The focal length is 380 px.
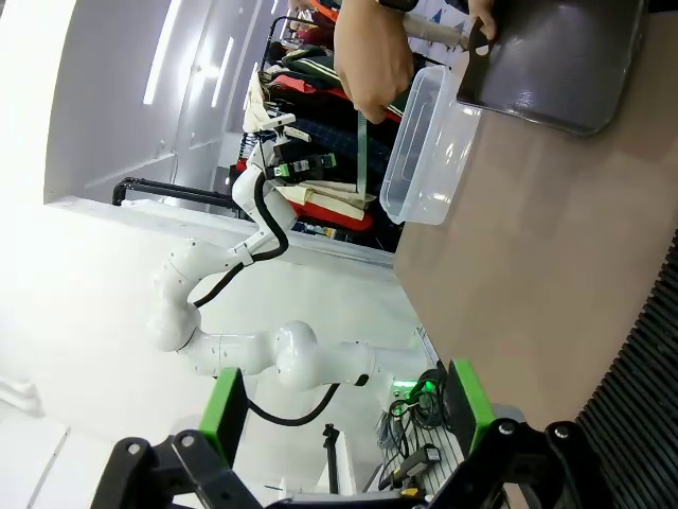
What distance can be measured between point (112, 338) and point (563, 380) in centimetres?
243.2

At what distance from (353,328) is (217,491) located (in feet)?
6.789

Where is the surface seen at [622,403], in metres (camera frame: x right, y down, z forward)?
(0.244, 0.122, 0.249)

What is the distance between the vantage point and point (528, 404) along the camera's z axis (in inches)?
15.79

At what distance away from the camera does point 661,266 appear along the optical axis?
0.242 meters

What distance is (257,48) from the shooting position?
227.82 inches

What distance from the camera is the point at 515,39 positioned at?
0.509m

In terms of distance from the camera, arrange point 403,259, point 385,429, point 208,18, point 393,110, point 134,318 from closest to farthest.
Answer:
point 403,259 → point 385,429 → point 393,110 → point 134,318 → point 208,18

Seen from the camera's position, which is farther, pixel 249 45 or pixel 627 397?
pixel 249 45

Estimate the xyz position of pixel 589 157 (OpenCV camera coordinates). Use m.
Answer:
(0.298, -0.125, 0.377)

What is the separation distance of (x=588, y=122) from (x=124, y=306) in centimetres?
231.7

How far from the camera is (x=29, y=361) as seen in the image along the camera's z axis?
83.81 inches

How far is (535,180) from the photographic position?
48.1cm

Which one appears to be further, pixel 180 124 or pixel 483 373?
pixel 180 124

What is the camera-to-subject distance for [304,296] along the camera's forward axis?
2.052 meters

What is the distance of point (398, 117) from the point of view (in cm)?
174.3

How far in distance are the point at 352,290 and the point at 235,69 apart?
4984 millimetres

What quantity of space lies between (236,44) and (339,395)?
16.989 ft

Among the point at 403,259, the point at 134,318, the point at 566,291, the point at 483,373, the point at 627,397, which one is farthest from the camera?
the point at 134,318

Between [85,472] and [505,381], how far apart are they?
9.665 feet

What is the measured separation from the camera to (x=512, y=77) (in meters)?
0.519

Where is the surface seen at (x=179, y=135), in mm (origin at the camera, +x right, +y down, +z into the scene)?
(-1852, -1464, 3978)

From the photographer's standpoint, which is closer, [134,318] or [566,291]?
[566,291]
